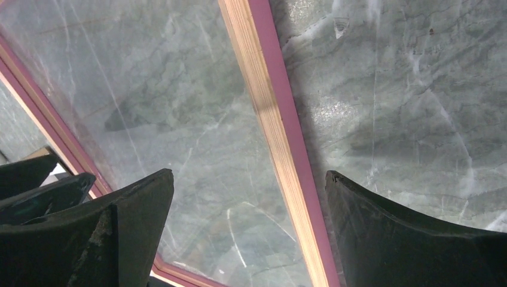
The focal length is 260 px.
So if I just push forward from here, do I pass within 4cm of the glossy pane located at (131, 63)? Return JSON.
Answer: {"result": false}
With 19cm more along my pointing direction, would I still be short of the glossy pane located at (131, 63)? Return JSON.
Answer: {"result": false}
